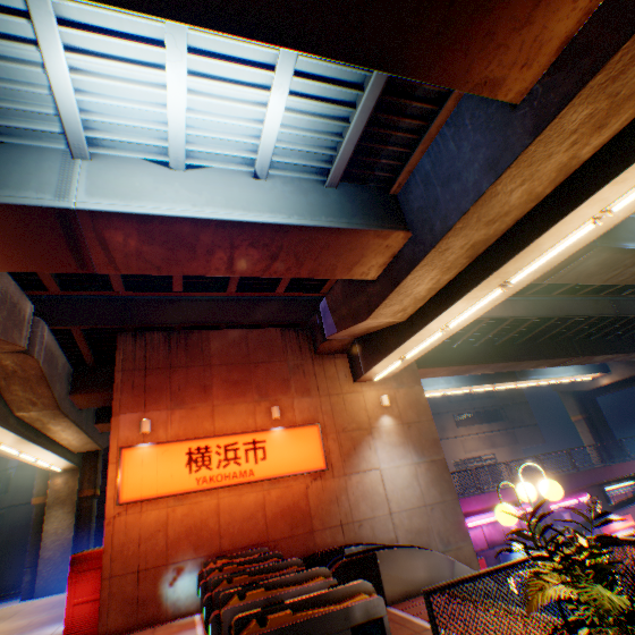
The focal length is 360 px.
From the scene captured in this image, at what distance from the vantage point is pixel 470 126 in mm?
7099

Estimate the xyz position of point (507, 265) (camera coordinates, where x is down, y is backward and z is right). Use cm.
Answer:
(-117, -828, 427)

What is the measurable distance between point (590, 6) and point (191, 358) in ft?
43.7

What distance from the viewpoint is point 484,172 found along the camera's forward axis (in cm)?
679

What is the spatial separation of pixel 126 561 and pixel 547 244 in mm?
13547

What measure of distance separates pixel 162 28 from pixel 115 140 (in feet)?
7.48

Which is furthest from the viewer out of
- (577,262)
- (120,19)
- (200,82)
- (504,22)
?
(577,262)

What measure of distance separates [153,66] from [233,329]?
9.84m

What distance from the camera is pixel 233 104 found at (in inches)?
266

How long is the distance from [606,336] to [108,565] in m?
32.7

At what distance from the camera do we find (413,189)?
28.9 ft

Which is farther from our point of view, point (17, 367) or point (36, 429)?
point (36, 429)

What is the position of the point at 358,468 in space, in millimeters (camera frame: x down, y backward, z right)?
(5628, -13631, 1532)

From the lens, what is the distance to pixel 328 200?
857 centimetres

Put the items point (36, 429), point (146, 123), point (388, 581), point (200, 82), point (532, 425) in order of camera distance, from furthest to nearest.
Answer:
point (532, 425)
point (36, 429)
point (388, 581)
point (146, 123)
point (200, 82)

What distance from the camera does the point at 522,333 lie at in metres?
23.9

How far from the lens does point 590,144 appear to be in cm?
621

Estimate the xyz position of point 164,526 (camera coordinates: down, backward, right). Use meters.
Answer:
(6.32, -10.92, -4.62)

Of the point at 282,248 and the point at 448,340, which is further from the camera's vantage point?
the point at 448,340

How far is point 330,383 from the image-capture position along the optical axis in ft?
48.8

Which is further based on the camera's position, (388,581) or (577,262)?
(577,262)

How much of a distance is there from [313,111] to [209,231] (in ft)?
10.7

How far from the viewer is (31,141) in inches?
263
